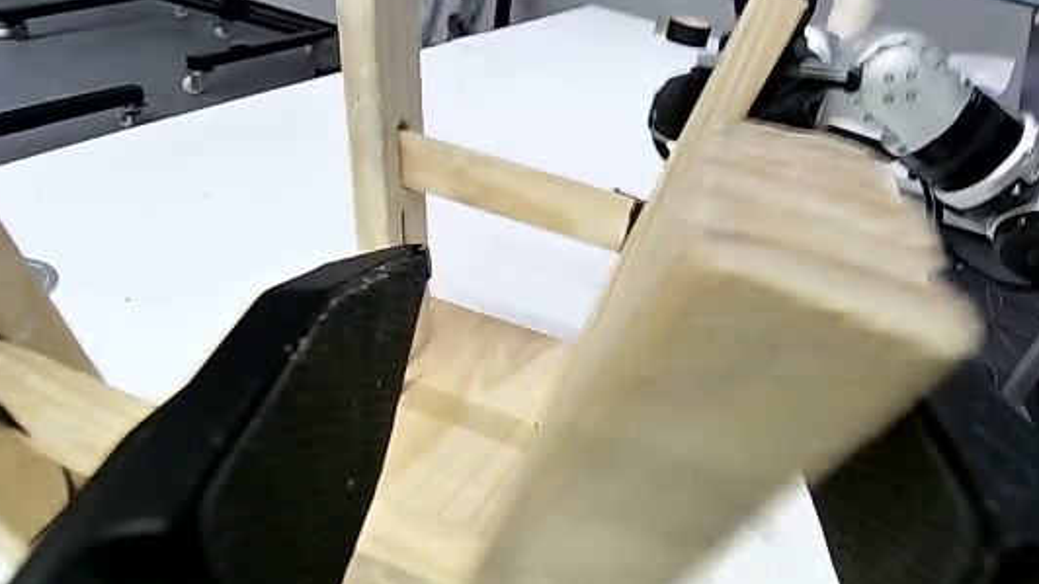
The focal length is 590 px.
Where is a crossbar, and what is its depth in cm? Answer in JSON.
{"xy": [512, 192], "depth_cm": 25.8}
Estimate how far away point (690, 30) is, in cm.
122.2
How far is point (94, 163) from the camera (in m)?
0.450
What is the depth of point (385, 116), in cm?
24.9
